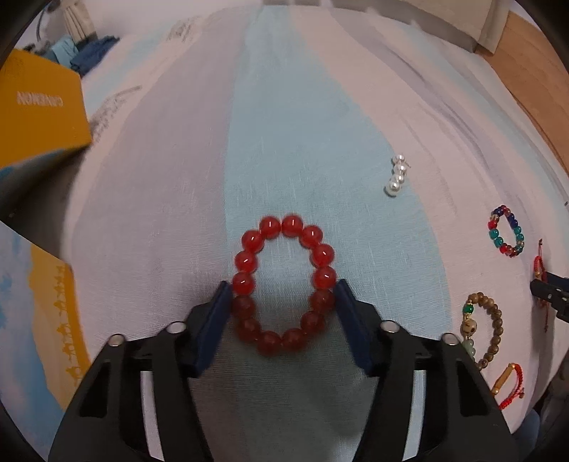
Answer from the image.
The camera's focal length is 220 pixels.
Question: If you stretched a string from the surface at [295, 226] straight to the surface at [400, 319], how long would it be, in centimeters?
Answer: Approximately 8.8 centimeters.

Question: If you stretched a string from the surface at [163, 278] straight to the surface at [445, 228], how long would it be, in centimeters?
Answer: Approximately 20.9 centimeters.

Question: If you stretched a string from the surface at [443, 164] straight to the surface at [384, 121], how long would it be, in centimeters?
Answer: Approximately 7.9 centimeters.

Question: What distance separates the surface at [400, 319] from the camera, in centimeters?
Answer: Approximately 11.3 centimeters.

